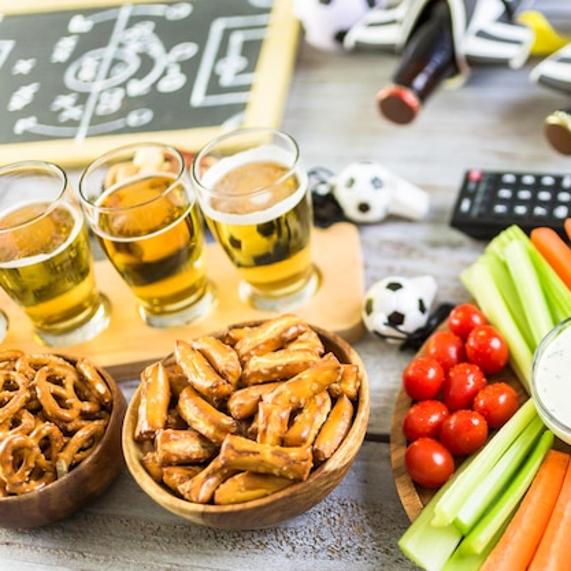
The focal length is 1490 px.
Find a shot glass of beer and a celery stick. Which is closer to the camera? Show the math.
Shot glass of beer: pixel (149, 230), depth: about 90.2 cm
Celery stick: pixel (482, 464), depth: about 80.6 cm
Compare the depths: 80.6 < 90.2
Answer: celery stick
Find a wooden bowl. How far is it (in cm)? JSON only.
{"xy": [273, 501], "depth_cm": 77.2}
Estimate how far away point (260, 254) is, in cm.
91.8
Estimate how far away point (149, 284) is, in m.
0.929
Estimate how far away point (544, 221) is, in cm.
95.8
